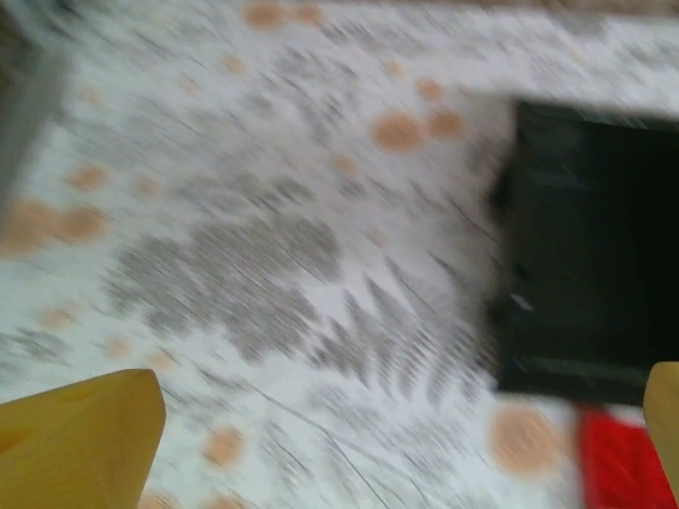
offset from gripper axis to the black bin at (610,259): right: 15.2 cm, then down: 11.2 cm
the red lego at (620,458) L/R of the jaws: right
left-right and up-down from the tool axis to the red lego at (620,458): right: 12.5 cm, then down: 17.2 cm
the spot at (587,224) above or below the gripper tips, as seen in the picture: above
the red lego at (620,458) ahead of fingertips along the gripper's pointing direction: 11.4 cm
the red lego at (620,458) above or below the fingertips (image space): below
